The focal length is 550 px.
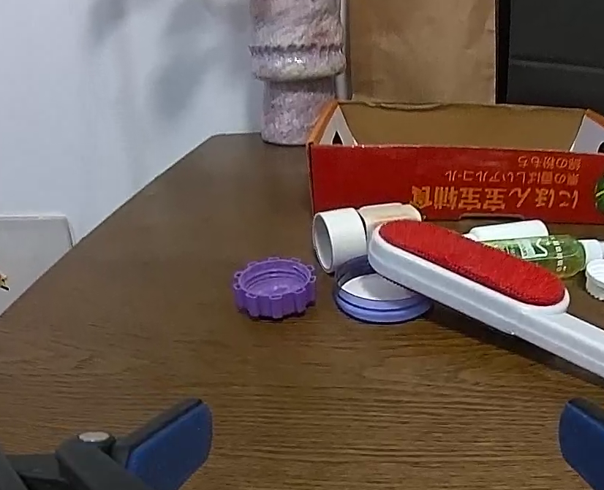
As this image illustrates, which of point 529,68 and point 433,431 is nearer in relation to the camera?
point 433,431

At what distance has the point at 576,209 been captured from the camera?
1.494 feet

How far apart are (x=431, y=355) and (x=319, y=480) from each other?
111mm

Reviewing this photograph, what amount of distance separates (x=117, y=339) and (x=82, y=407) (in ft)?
0.224

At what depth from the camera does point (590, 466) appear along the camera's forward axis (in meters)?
0.108

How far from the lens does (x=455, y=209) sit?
0.474 m

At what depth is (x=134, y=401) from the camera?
28.8 centimetres

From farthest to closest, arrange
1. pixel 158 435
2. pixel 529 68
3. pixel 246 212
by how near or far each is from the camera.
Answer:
pixel 529 68 > pixel 246 212 > pixel 158 435

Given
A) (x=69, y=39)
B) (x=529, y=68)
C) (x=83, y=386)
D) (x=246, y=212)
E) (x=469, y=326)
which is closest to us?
(x=83, y=386)

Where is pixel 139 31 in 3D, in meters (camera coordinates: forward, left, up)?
(0.845, 0.283, 0.357)

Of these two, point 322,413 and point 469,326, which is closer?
point 322,413

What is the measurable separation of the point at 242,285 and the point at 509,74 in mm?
497

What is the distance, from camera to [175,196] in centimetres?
59.4

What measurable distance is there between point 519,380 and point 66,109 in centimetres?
92.1

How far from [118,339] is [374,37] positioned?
0.570m

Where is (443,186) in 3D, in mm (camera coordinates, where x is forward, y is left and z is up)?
(466, -123, 52)

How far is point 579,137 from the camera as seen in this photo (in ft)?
2.068

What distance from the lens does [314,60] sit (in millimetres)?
696

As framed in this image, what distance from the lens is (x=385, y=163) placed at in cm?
46.4

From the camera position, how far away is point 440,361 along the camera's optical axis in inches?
11.77

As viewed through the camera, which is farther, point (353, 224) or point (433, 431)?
point (353, 224)

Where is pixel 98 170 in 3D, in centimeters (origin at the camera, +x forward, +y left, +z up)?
(96.8, 38.4, 14.0)

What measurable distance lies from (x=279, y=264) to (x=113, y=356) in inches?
5.09
